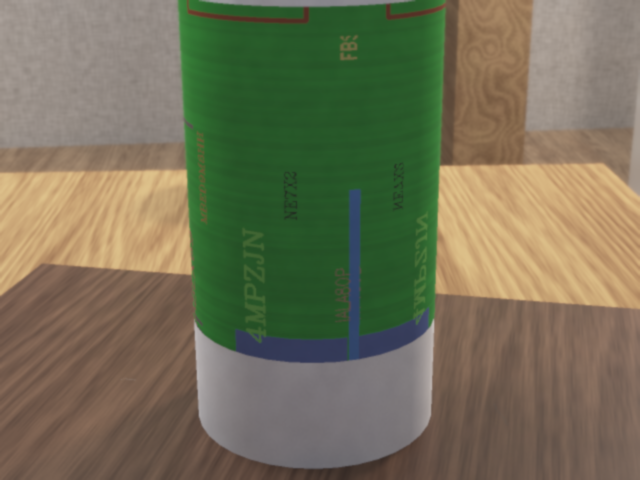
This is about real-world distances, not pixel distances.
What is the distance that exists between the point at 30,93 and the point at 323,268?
308.1 cm

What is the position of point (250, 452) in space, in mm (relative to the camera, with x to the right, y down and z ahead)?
(-24, 73, 360)

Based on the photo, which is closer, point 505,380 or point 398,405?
point 398,405

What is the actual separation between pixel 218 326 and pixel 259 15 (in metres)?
0.107

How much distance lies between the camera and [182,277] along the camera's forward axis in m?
0.520

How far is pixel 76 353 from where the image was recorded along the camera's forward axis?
0.440 m

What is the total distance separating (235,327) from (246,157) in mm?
60

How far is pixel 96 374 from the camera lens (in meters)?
0.421

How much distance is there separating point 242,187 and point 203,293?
1.88 inches

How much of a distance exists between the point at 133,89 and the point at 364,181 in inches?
119.75

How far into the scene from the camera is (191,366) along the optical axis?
16.84 inches

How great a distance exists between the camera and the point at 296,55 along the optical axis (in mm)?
307

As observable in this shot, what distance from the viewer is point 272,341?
34.1 cm

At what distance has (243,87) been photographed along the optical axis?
31.5 cm

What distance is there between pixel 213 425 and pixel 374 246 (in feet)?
0.305

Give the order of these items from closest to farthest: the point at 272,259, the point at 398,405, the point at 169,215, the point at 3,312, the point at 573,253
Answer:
1. the point at 272,259
2. the point at 398,405
3. the point at 3,312
4. the point at 573,253
5. the point at 169,215

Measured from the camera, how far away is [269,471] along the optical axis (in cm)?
35.3

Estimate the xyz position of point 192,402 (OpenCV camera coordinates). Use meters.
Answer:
(-0.049, 0.062, 0.399)

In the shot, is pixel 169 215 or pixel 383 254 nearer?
pixel 383 254

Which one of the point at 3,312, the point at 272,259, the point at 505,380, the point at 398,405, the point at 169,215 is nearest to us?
the point at 272,259

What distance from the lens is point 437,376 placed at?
0.418 m

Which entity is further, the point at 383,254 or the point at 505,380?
the point at 505,380

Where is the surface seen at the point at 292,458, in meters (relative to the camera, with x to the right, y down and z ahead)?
(-0.009, 0.074, 0.354)
